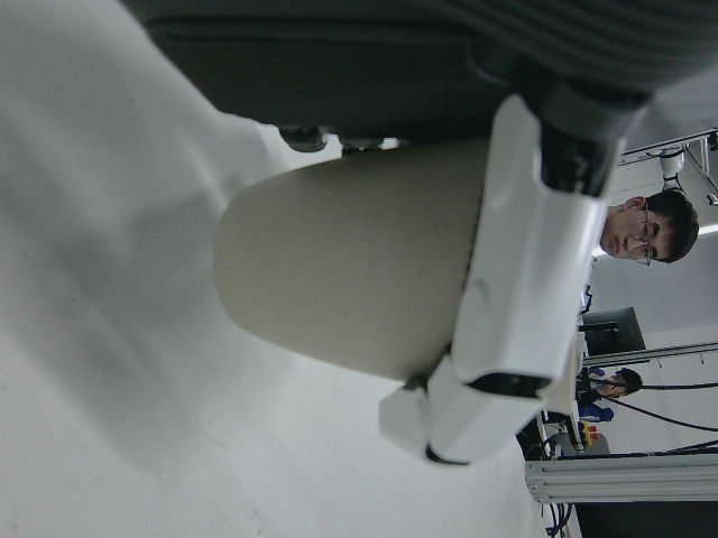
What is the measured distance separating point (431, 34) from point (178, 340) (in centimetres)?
16.0

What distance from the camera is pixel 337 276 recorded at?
11.7 centimetres

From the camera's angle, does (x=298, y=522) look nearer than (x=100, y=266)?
No

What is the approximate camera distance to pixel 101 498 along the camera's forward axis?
15.6cm

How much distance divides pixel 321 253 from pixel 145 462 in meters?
0.11

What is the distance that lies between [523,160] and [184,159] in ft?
0.58

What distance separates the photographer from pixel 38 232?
0.15 meters

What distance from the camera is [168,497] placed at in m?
0.18

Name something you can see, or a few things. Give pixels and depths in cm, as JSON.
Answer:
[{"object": "beige cup", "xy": [348, 269], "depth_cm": 11.5}]

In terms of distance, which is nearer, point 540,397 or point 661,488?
point 540,397

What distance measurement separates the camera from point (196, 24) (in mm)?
77

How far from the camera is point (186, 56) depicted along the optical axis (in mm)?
83

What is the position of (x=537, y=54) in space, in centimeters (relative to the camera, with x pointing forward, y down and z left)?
(6.3, -2.6, -2.2)

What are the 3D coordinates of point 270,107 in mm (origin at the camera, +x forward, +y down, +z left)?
(95, -29, 16)

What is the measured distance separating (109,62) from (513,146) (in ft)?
0.57

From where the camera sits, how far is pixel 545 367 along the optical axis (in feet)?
0.27

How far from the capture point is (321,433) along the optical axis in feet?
0.91

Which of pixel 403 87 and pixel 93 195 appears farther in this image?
pixel 93 195
